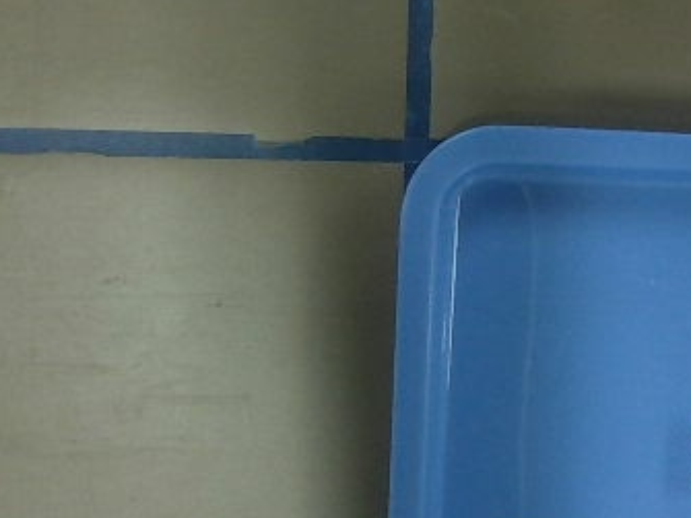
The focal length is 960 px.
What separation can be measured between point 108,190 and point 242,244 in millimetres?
55

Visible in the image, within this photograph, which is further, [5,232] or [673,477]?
[673,477]

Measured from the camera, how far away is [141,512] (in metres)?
0.419

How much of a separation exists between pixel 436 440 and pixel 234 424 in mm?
85

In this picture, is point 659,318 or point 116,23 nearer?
point 116,23

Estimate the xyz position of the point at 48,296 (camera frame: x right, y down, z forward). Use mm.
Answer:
(-116, 15, 396)

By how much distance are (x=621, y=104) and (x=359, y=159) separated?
0.109 metres

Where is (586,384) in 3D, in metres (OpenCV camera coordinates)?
(0.104, 0.055, 0.406)

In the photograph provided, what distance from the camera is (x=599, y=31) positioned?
0.372 m

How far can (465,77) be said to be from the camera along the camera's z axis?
0.376 metres

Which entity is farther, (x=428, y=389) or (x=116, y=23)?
(x=428, y=389)

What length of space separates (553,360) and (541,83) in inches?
4.62

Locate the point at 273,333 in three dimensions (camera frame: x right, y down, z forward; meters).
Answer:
(-0.029, 0.031, 0.400)

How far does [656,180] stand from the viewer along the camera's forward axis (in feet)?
1.258

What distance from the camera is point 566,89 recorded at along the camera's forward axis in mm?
378

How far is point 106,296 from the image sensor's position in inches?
15.60

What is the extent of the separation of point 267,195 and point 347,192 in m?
0.032

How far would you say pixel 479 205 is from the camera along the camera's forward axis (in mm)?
387

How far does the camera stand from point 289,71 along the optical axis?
1.232ft

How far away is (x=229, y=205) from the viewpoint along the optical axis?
1.273ft

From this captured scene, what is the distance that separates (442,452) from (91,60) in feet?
0.697
